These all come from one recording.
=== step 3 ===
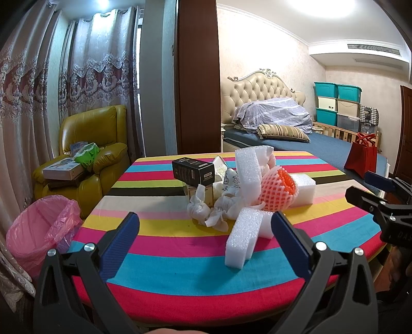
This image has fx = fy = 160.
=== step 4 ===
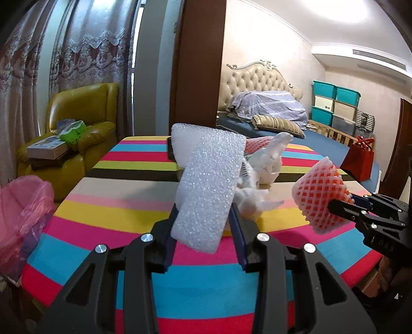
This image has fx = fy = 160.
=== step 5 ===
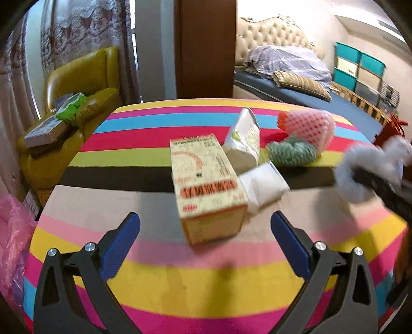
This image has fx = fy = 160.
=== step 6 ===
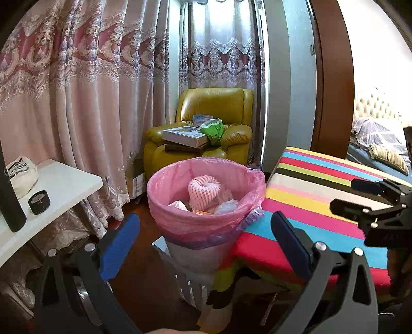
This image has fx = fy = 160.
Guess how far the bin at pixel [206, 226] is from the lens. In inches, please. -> 9.1 inches
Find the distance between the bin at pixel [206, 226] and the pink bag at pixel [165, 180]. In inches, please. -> 7.6 inches
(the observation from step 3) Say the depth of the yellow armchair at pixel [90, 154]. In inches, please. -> 41.8 inches
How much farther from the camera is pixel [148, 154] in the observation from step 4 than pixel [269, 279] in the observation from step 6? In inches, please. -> 8.4 inches
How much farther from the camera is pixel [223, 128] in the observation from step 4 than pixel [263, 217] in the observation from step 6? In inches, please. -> 64.6 inches
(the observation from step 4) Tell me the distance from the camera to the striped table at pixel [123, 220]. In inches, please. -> 7.6 inches
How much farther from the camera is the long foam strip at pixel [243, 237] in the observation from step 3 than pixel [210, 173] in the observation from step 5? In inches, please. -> 1.9 inches
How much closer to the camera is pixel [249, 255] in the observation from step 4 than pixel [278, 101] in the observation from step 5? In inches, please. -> 41.6 inches
